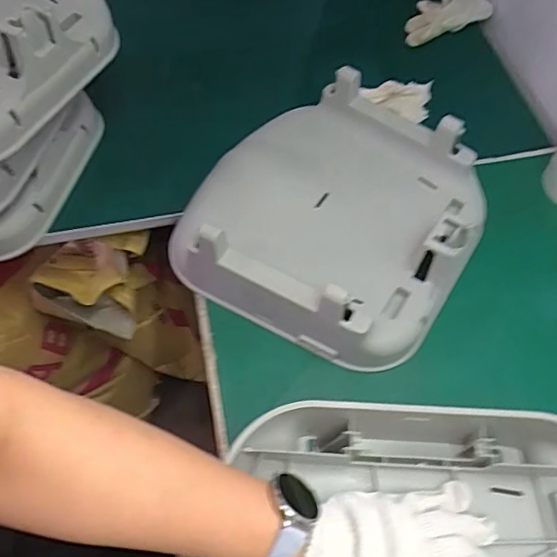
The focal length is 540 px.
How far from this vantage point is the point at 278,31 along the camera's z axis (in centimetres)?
107.3

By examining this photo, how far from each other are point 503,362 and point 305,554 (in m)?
0.332

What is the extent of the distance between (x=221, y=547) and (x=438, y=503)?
18.2 centimetres

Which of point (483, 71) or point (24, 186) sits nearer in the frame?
point (24, 186)

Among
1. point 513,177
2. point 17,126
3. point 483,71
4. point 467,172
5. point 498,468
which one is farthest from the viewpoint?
point 483,71

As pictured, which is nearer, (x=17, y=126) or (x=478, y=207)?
(x=17, y=126)

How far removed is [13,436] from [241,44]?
3.247ft

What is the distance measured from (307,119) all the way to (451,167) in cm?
18.9

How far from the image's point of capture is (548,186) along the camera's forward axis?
0.686 metres

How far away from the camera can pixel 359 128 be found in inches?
26.00

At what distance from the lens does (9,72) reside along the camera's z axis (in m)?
0.554

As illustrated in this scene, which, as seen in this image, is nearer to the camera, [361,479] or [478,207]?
[361,479]

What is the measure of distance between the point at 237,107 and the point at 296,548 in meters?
1.009

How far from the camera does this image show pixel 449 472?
0.452 metres

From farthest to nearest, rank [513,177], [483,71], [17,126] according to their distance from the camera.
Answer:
[483,71]
[513,177]
[17,126]

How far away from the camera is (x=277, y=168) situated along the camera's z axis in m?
0.662

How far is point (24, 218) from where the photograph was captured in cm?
65.3

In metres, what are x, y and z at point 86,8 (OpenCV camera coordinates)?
(-0.221, -0.311, 0.616)

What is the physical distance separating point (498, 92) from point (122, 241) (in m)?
0.631

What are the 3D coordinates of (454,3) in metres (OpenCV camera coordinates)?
(0.286, -0.446, 0.871)

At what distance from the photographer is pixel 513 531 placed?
0.430m

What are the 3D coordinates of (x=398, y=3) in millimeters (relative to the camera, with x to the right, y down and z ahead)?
(229, -527, 1027)

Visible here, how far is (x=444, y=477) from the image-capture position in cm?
45.0
